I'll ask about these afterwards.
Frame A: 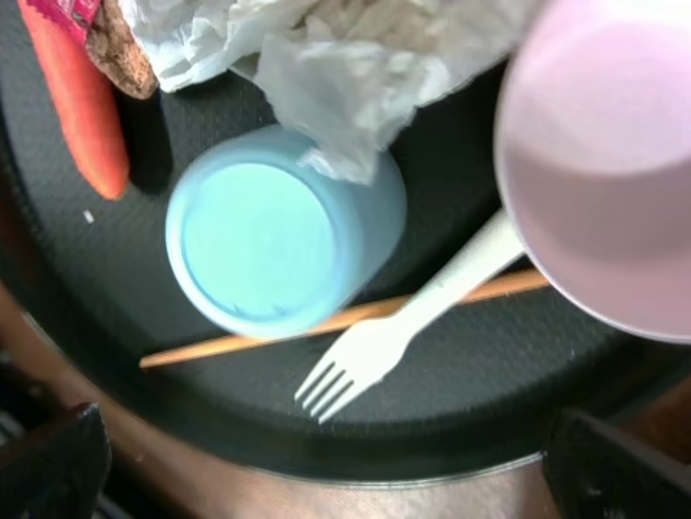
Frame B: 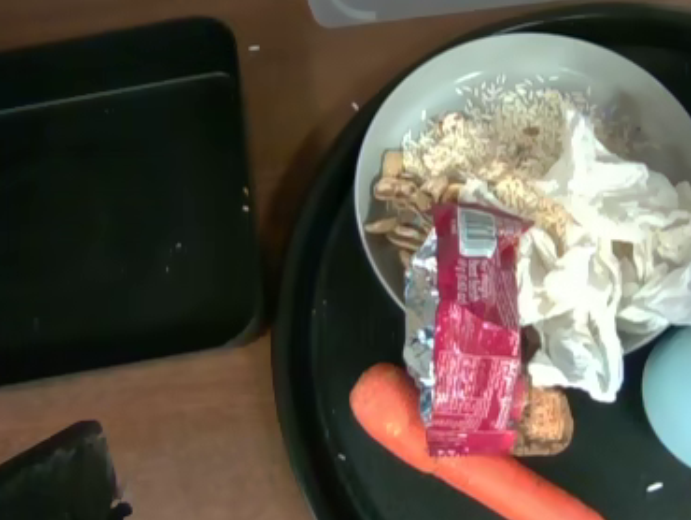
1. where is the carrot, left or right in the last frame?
Right.
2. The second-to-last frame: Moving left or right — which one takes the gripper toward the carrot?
Left.
